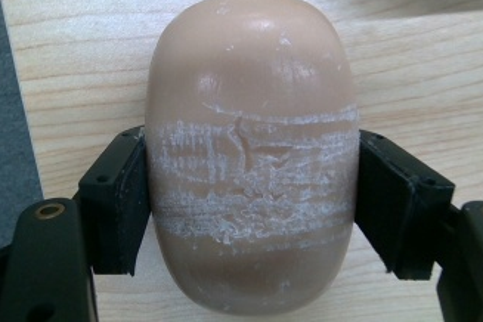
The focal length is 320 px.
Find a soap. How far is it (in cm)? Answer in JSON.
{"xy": [251, 129], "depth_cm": 6.5}
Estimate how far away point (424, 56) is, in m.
0.106
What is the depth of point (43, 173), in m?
0.114
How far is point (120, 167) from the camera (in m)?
0.070
